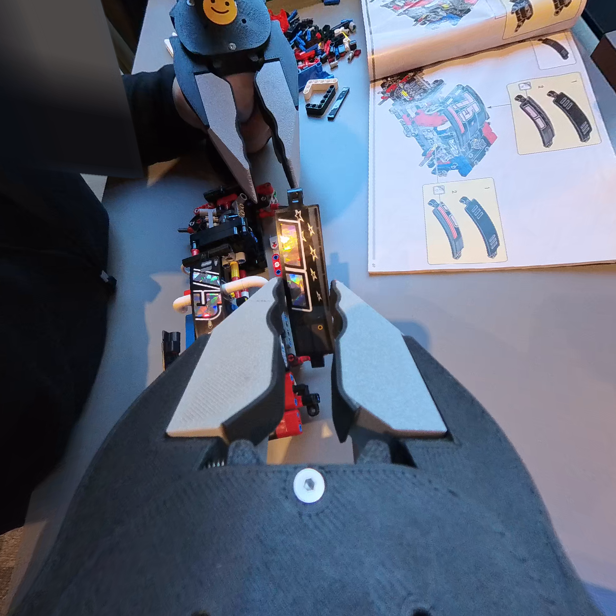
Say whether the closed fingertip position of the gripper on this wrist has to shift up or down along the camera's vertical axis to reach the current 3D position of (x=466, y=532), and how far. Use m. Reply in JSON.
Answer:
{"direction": "down", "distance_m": 0.052}

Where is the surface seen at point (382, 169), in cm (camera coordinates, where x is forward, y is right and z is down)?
(26.2, 7.6, -14.1)

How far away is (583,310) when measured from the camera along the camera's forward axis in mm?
184

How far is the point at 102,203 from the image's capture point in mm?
362

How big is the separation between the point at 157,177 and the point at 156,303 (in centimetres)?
18.9

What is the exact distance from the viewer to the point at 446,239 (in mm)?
224

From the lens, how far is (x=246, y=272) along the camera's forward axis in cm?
26.8

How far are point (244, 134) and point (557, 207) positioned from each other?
293 mm

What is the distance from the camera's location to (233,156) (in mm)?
206

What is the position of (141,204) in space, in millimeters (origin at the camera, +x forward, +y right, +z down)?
(343, -221, -137)

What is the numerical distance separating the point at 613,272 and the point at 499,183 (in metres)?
0.107

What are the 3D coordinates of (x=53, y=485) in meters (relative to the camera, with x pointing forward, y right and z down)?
(0.245, -0.242, 0.168)

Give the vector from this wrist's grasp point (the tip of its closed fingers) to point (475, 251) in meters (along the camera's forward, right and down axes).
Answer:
(0.062, 0.139, -0.033)

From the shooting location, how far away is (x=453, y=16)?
26.6 centimetres

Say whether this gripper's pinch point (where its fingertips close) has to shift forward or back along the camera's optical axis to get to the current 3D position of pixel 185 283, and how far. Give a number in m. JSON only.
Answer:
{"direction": "forward", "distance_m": 0.130}

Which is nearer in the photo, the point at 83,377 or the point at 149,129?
the point at 83,377

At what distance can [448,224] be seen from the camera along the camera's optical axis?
8.96 inches

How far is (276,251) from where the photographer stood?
0.867 feet

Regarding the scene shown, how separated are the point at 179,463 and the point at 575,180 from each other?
0.322m

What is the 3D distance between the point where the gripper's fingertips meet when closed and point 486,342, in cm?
14.5

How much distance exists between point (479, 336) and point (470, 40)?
0.303 metres

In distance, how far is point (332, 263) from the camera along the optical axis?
9.69 inches

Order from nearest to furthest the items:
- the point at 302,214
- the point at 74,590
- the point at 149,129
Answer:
the point at 74,590 < the point at 302,214 < the point at 149,129

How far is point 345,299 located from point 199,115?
0.199 m

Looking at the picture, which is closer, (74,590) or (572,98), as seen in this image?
(74,590)

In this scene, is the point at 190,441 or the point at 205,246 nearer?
the point at 190,441

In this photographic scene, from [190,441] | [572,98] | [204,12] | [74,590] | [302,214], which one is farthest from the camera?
[572,98]
